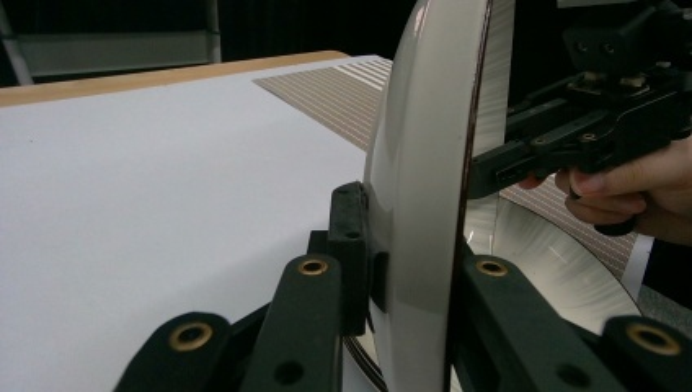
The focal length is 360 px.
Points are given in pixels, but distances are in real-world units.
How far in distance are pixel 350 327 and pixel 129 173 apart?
272 mm

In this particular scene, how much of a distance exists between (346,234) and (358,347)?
0.124 metres

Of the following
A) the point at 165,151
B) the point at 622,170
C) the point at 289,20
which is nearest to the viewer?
the point at 622,170

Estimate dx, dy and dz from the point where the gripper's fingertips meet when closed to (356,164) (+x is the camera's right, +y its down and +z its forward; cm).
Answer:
(0.0, -3.9, 23.6)

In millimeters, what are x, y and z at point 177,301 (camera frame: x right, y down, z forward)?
(-97, 60, 201)

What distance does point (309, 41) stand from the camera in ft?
4.975

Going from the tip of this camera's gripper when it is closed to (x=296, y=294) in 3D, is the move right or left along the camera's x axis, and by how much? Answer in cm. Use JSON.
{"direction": "left", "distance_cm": 1.9}

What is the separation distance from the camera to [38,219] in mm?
231

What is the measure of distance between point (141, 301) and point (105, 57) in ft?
5.316

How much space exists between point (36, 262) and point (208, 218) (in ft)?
0.323

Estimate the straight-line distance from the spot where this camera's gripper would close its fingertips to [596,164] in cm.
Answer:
15.5

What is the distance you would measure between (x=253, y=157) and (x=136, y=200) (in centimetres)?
10.6

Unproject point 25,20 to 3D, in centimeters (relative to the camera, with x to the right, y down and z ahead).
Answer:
(-111.2, -61.0, 122.3)

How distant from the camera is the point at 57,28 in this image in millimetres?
1288

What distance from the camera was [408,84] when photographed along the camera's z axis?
2.78 inches

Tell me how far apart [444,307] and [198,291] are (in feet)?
0.586

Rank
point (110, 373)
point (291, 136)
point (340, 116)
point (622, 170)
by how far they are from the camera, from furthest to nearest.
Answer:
point (340, 116), point (291, 136), point (622, 170), point (110, 373)

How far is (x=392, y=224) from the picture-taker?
7.1 cm

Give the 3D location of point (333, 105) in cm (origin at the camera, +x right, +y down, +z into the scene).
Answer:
(-1.6, -11.6, 45.1)

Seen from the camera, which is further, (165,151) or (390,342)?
(165,151)

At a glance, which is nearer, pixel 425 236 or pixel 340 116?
pixel 425 236

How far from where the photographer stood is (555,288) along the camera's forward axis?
239 mm

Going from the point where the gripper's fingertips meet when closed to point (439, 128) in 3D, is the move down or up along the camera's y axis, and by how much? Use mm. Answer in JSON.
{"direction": "up", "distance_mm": 20}

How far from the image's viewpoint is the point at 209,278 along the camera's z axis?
21.7 cm

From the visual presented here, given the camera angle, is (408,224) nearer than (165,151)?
Yes

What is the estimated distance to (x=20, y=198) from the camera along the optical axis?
244 mm

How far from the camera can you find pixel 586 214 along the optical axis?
0.240 m
